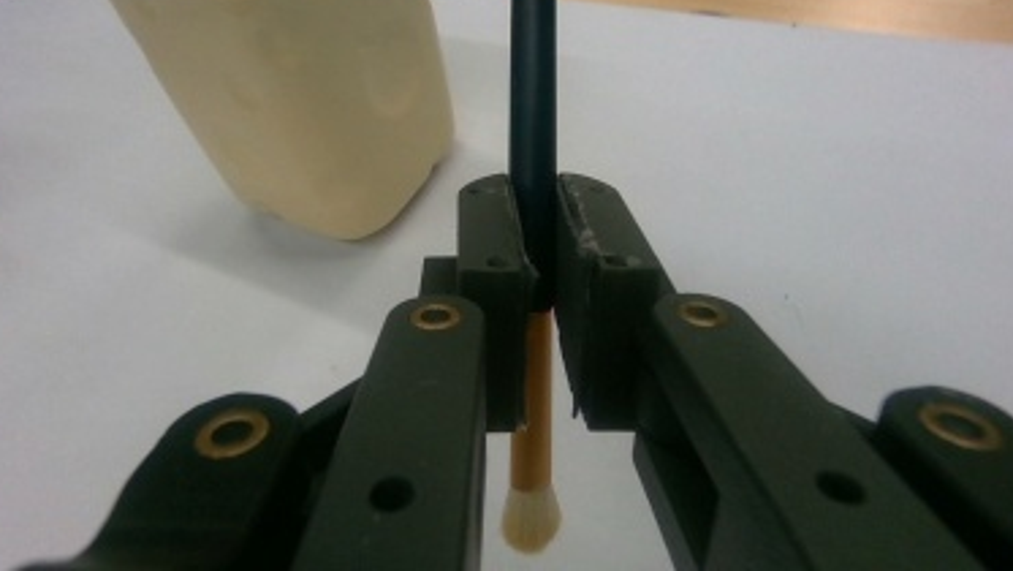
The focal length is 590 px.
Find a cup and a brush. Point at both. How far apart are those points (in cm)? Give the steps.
Cup: at (272, 6), depth: about 16.3 cm
Brush: at (528, 523), depth: about 10.3 cm
Difference across the image: about 13.3 cm
Depth difference = 16.3 - 10.3 = 6.0 cm
Total distance = sqrt(difference across the image^2 + depth difference^2) = sqrt(13.3^2 + 6.0^2) = 14.6 cm
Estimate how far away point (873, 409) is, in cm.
17.2
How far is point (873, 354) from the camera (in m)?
0.18
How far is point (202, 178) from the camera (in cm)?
28.8
